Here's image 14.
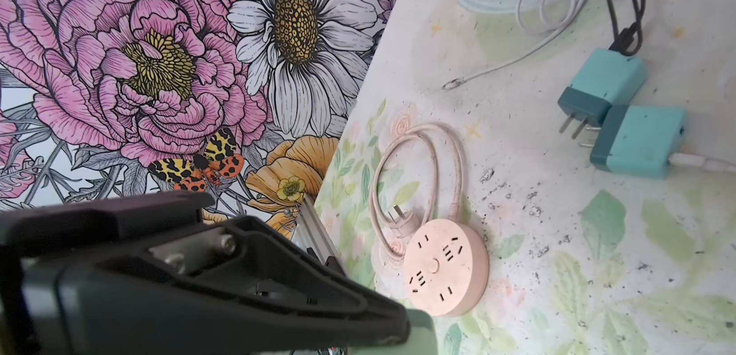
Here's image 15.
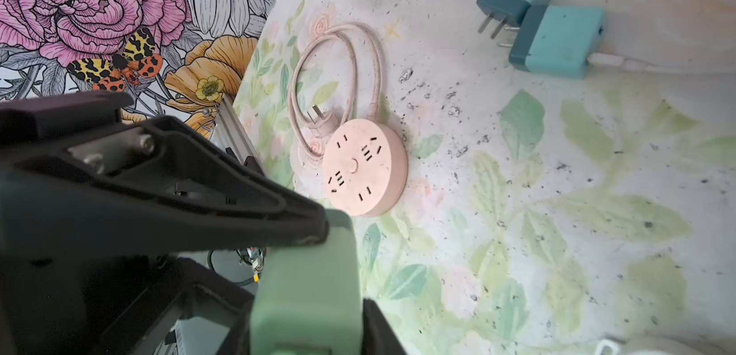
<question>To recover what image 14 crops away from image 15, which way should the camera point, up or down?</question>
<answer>Down.</answer>
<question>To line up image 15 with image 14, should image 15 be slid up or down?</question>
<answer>Down.</answer>
